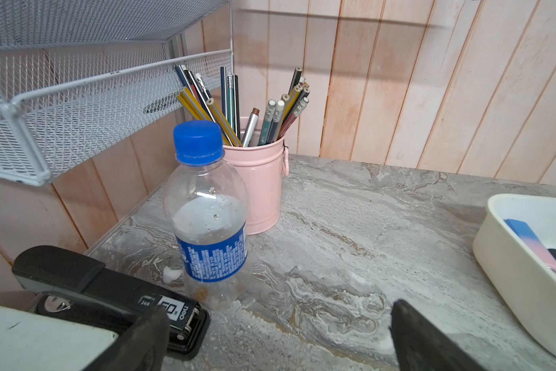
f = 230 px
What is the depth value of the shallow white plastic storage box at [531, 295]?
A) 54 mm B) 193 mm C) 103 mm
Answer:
B
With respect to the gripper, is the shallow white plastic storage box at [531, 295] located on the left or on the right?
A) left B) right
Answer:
B
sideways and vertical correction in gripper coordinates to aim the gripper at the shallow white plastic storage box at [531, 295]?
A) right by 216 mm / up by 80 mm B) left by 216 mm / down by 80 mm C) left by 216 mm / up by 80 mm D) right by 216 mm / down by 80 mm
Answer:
D
